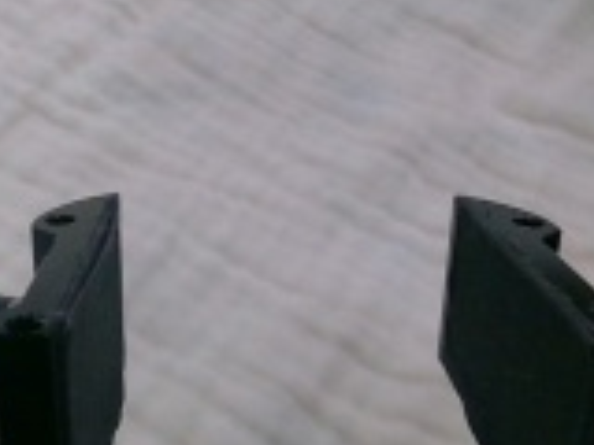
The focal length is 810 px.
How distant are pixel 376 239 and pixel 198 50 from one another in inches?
2.73

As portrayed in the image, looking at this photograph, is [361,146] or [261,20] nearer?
[361,146]

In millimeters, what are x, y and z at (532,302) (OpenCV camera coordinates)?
(24, 8, 87)

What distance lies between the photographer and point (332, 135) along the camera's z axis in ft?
0.64

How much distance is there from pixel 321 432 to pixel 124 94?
9.3 cm

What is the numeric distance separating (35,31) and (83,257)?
0.13 metres

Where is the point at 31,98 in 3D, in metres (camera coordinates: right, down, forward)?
(-0.063, -0.029, 0.185)

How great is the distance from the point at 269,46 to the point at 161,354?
0.312ft

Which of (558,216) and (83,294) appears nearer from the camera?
(83,294)

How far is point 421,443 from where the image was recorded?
152mm

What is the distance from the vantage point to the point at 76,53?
197mm

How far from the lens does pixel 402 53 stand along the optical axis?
0.721 ft

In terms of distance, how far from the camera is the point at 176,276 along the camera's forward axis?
0.536 ft

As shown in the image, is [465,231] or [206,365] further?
[206,365]

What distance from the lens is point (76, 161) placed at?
176 mm

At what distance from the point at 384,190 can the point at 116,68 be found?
7.2 cm

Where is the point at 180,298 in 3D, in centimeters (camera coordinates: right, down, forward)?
(-2.4, 1.5, 16.0)

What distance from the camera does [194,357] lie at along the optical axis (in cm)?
15.3

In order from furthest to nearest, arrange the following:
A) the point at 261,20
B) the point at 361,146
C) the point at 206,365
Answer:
the point at 261,20
the point at 361,146
the point at 206,365

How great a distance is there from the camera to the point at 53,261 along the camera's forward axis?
84 mm

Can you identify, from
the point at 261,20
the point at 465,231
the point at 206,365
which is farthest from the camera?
the point at 261,20

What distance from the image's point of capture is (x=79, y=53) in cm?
19.7

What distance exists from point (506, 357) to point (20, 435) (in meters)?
0.05
